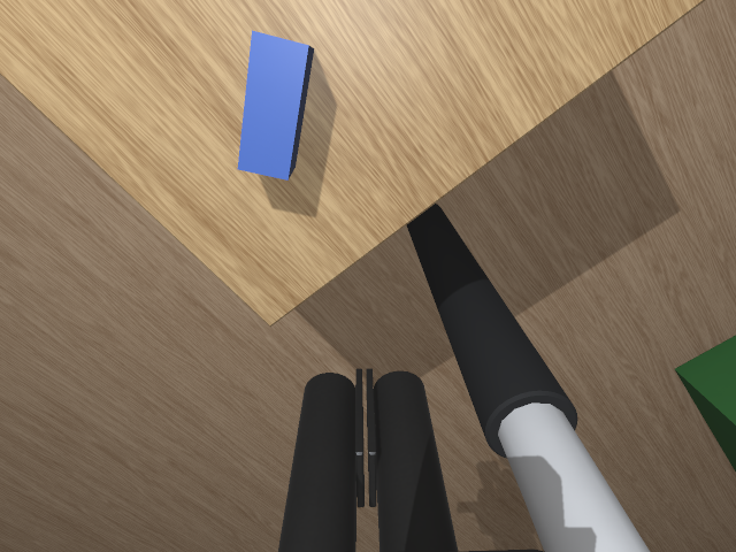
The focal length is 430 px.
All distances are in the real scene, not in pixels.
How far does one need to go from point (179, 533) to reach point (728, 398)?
5.439ft

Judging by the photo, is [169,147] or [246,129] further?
[169,147]

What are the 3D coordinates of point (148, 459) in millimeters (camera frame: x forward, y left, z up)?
(1293, 654, -548)

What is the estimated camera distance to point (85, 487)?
1.33m

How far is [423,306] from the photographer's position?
1.11 meters

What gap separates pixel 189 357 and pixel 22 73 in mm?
955

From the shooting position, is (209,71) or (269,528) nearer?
(209,71)

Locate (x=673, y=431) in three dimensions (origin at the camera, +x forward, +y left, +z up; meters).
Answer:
(1.329, -0.937, -0.478)

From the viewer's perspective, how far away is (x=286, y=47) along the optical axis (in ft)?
0.82

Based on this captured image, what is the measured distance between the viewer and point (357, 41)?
0.947 feet

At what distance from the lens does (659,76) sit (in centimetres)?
89.4

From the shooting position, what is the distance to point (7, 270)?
3.349 feet

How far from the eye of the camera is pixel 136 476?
132.2 cm

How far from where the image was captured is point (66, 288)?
1045 mm

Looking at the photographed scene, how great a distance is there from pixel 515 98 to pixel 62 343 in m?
1.23

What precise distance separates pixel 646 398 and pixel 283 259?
4.348 ft

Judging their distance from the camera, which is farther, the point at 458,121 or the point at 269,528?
the point at 269,528
